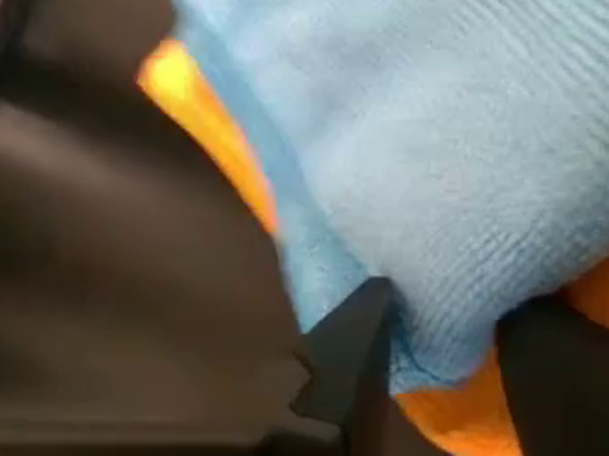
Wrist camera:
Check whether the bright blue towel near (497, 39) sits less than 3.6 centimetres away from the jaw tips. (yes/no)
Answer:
no
